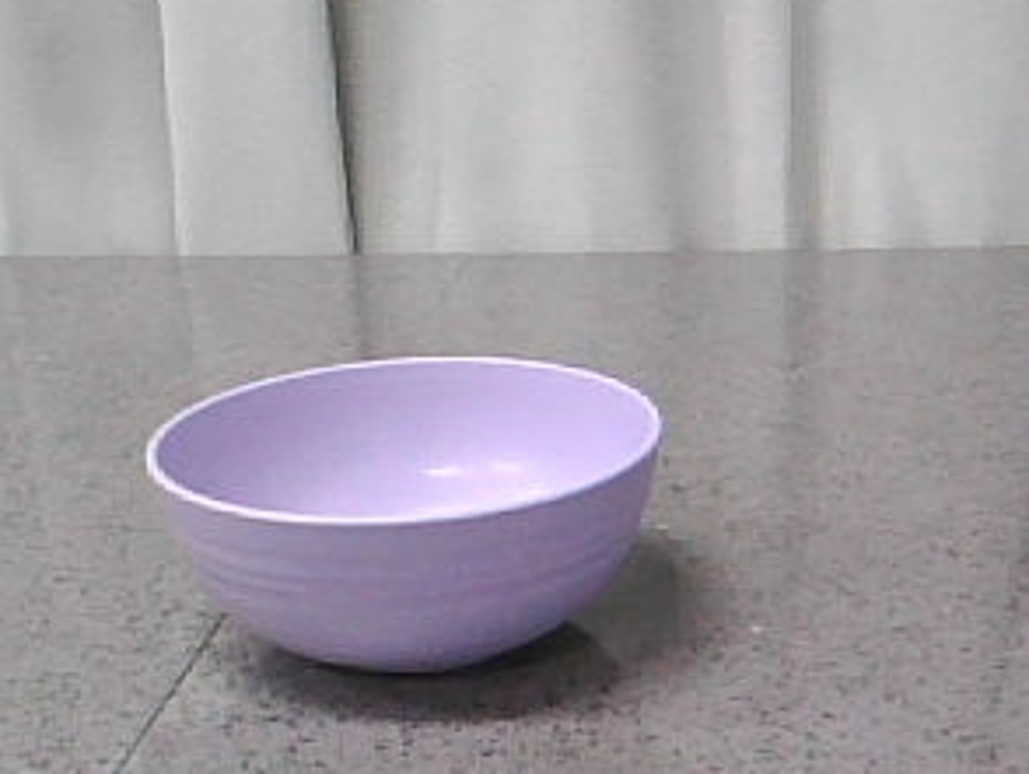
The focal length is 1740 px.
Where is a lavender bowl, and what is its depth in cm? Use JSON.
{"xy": [327, 555], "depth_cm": 39.9}
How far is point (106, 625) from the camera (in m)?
0.48
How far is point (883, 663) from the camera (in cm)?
45.1
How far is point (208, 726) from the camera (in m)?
0.43
